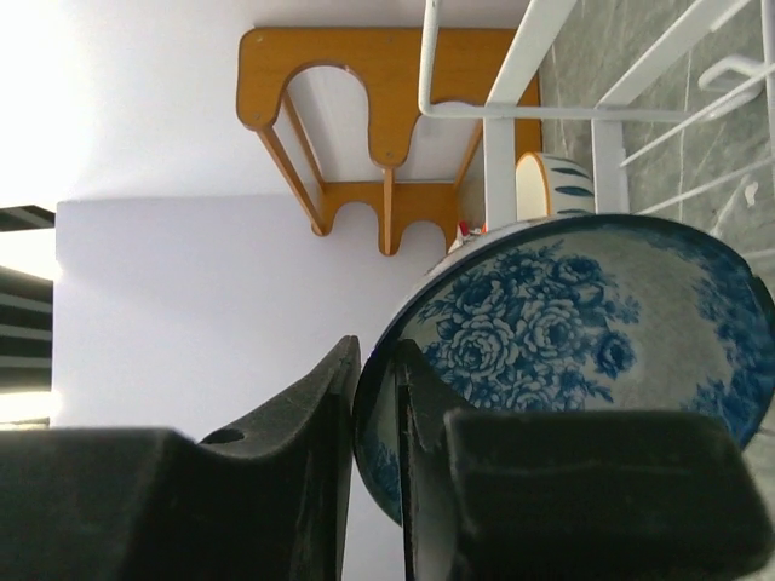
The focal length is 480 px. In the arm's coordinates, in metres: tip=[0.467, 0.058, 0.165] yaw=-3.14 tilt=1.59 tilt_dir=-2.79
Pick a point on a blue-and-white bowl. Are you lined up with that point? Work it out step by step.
Blue-and-white bowl: at (609, 311)
Where the gripper would land if lowered vertically: (704, 347)
Offset right in the picture: about 0.012 m (as if seen from straight overhead; perspective puts the point's pixel left of the landing spot)
Offset up in the picture: about 0.005 m
Picture right, in the arm's axes = (cos(yaw), sin(yaw)) = (cos(-3.14), sin(-3.14)) = (-1.000, -0.002)
Picture up, in the arm's axes = (-sin(yaw), cos(yaw)) = (0.002, -1.000)
Move = offset right * picture right + offset up * picture up = 0.012 * (-1.000, -0.002) + 0.005 * (0.002, -1.000) = (-0.012, -0.005) m
Target = tip + move = (0.467, 0.058) + (-0.012, -0.005) = (0.455, 0.053) m
Length of the move = sqrt((-0.012)^2 + (-0.005)^2) = 0.013 m
Lined up (within 0.02 m)? 0.013 < 0.02, so yes
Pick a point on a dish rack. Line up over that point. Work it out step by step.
Dish rack: at (541, 23)
Where the gripper would land if lowered vertically: (704, 347)
Offset right in the picture: about 0.104 m (as if seen from straight overhead; perspective puts the point's pixel left of the landing spot)
Offset up in the picture: about -0.026 m (as if seen from straight overhead; perspective puts the point's pixel above the landing spot)
Picture right, in the arm's axes = (cos(yaw), sin(yaw)) = (cos(-3.14), sin(-3.14)) = (-1.000, -0.002)
Picture up, in the arm's axes = (-sin(yaw), cos(yaw)) = (0.002, -1.000)
Move = offset right * picture right + offset up * picture up = 0.104 * (-1.000, -0.002) + (-0.026) * (0.002, -1.000) = (-0.104, 0.026) m
Target = tip + move = (0.467, 0.058) + (-0.104, 0.026) = (0.363, 0.084) m
Length of the move = sqrt((-0.104)^2 + 0.026^2) = 0.107 m
Lined up before moving (within 0.02 m)? 0.107 >= 0.02, so no
